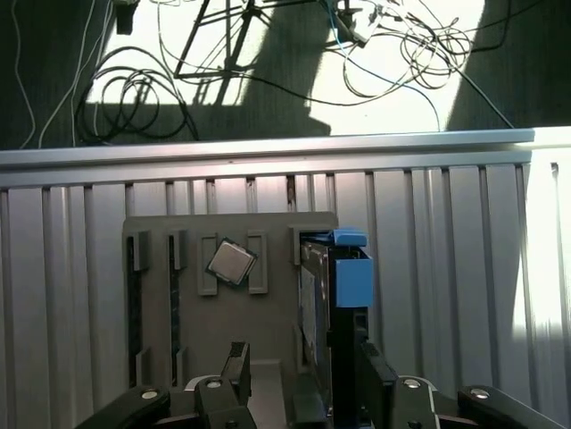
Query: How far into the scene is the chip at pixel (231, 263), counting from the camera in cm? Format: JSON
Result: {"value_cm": 32.8}
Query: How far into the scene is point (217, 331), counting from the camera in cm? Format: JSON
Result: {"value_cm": 33.7}
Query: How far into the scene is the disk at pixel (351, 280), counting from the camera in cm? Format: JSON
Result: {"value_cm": 19.3}
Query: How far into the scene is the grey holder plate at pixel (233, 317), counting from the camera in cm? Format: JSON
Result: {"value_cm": 33.8}
